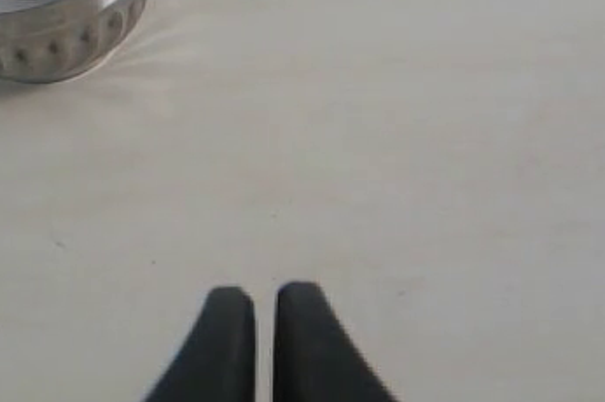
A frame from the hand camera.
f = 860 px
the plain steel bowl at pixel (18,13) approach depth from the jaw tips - 313 millimeters
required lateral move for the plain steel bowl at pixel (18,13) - left
